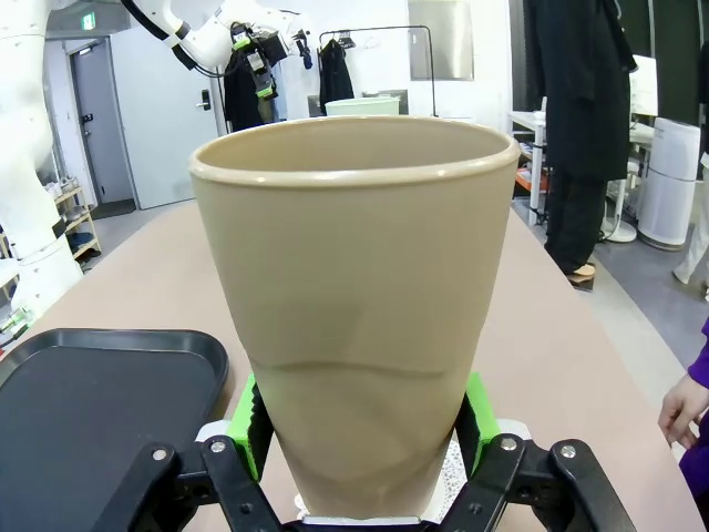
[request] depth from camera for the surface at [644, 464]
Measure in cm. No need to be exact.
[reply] 17
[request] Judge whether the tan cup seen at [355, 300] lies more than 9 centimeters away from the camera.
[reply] No
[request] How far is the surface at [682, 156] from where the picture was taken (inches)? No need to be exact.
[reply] 72
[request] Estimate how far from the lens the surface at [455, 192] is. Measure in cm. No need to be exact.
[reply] 6
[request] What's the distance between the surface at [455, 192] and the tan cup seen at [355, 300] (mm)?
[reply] 25
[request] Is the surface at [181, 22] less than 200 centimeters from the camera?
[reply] Yes
